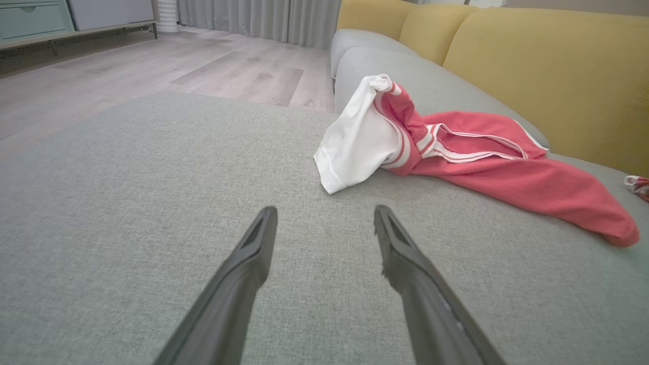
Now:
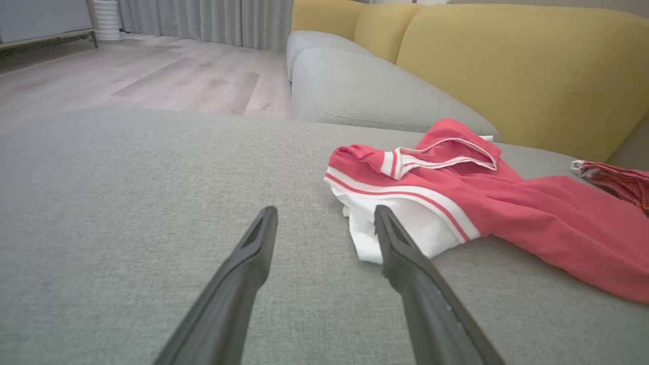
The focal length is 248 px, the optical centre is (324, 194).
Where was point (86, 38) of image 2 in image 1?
[147, 29]
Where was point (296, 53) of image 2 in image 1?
[342, 51]
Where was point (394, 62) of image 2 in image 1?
[441, 64]
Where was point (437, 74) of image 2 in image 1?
[487, 79]
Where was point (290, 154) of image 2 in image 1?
hidden
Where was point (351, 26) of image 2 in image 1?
[398, 26]
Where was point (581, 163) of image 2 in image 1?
[635, 179]
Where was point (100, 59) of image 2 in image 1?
[159, 49]
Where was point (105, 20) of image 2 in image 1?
[165, 12]
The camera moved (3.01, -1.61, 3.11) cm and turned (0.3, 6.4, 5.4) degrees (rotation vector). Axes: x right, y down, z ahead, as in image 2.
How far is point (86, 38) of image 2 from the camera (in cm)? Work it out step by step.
In image 1: (147, 29)
Lens distortion: too large to triangulate
Depth ≈ 217.2 cm
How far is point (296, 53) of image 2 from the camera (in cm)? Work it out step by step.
In image 1: (342, 51)
Lens distortion: small
Without the rotation = (342, 51) rotated by (-0.3, -6.4, -5.4) degrees = (301, 53)
Disparity in x = 301 - 296 = 5 px, too small to triangulate
Depth ≈ 157.8 cm
